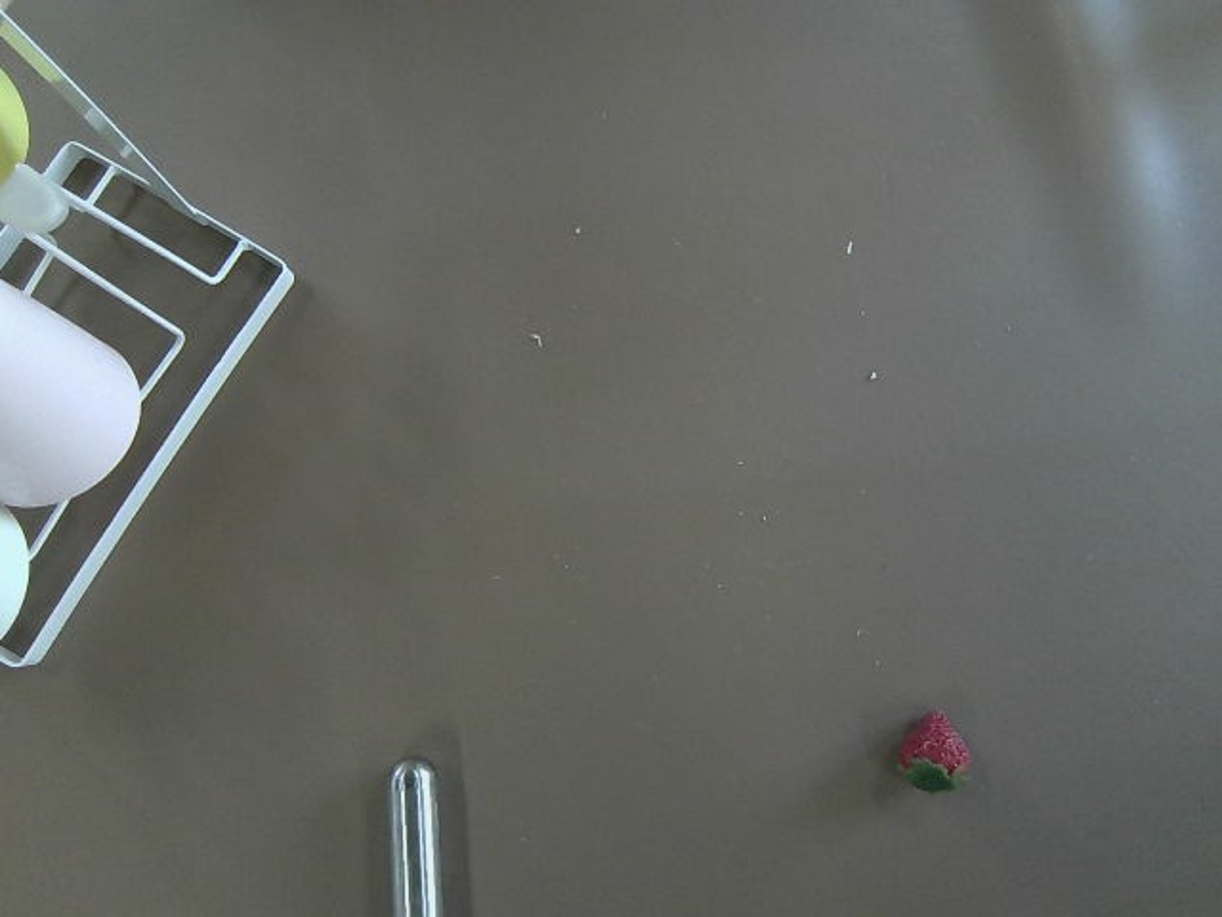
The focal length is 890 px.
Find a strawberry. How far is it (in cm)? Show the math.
Location: (936, 755)
Edges: (910, 781), (958, 734)
Apparent size = √((958 − 910)² + (781 − 734)²) = 67 px
Real size ≈ 3.2 cm
Depth = focal length × real size / apparent size = 890 × 3.2 / 67 = 42.5 cm
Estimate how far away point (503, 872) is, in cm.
41.8
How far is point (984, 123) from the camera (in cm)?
49.5
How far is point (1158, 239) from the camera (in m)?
0.492
